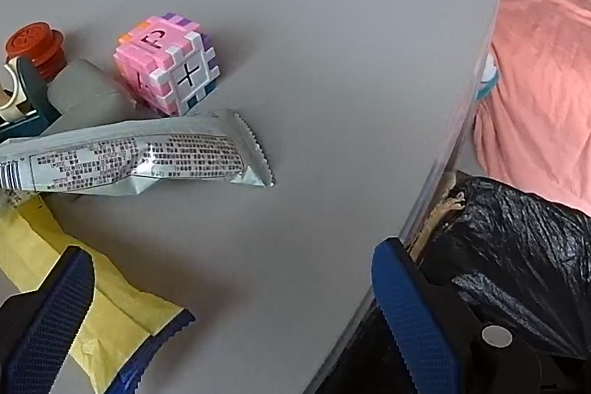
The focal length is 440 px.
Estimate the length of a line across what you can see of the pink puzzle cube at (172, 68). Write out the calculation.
True size ≈ 5.4 cm
Endpoints: (139, 24), (197, 101)
Apparent size = √((197 − 139)² + (101 − 24)²) = 96 px
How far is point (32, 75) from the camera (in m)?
0.229
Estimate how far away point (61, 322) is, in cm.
8.8
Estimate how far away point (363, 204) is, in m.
0.184
